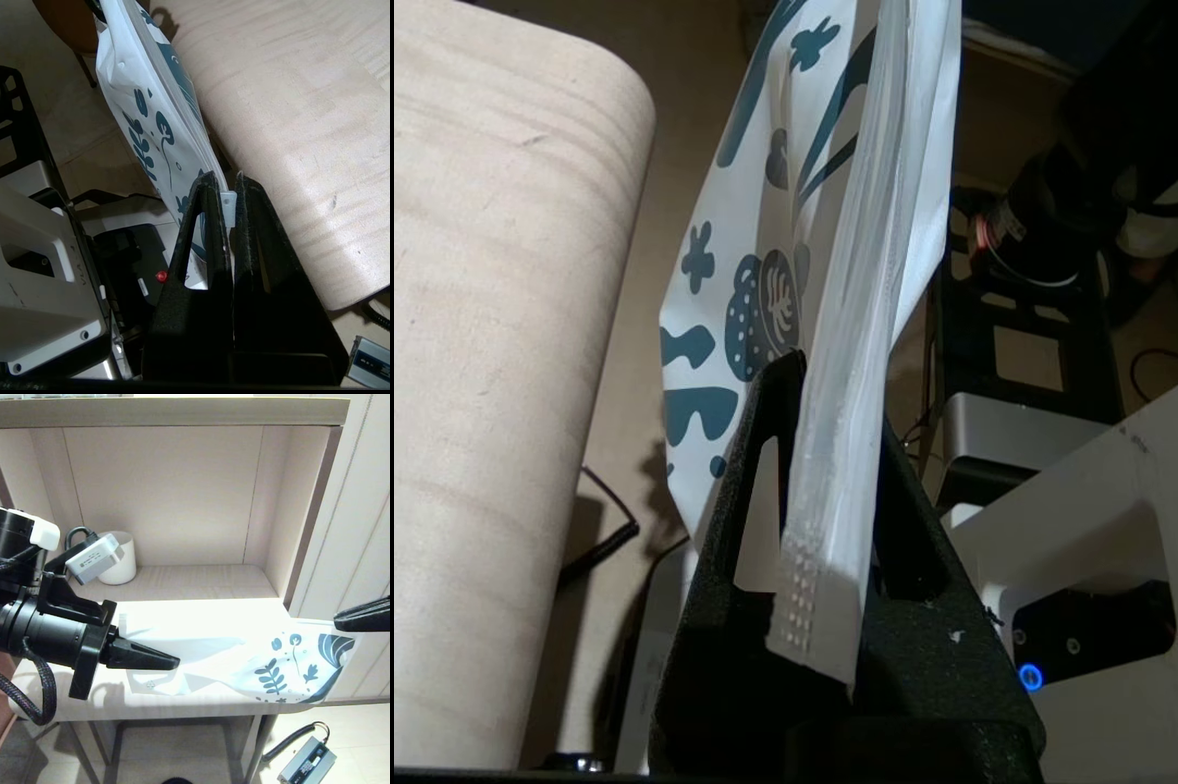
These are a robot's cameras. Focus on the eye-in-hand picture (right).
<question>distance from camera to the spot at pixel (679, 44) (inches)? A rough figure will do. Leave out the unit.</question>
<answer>60</answer>
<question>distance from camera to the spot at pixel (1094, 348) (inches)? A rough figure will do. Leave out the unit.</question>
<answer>23</answer>
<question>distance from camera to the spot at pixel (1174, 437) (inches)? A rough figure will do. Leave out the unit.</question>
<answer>11</answer>
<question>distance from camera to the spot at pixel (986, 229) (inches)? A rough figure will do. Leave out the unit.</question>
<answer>23</answer>
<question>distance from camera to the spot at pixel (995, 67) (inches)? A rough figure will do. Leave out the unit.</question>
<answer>51</answer>
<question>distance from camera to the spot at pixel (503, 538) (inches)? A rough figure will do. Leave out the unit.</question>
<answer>8</answer>
